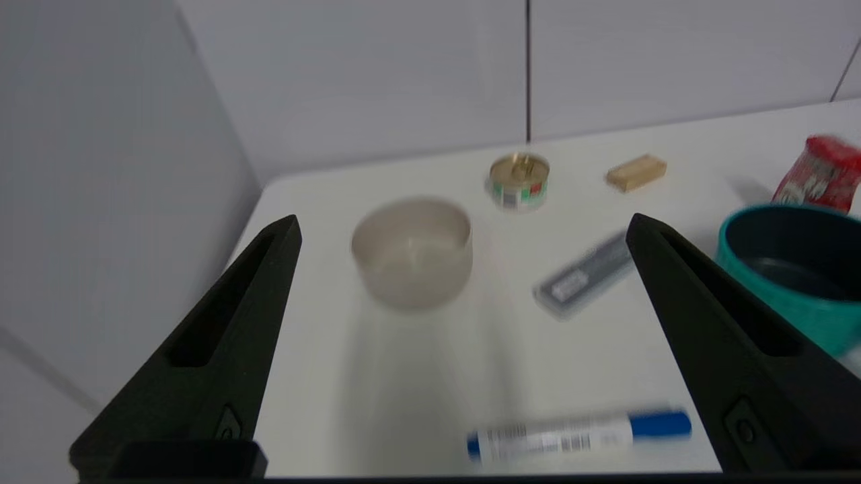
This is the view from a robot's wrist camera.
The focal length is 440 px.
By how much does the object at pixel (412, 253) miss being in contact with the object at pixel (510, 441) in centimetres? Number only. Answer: 11.5
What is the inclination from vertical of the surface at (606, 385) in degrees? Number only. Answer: 90
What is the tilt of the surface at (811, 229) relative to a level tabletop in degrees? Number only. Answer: 88
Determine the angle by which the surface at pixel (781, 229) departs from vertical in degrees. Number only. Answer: 5
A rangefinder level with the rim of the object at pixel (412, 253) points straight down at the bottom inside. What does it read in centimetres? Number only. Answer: 5.3
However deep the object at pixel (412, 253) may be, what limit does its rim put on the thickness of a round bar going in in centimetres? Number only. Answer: 10.4
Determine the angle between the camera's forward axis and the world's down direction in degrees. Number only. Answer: 50
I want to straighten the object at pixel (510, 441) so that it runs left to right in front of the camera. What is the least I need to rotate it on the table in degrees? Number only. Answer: 2
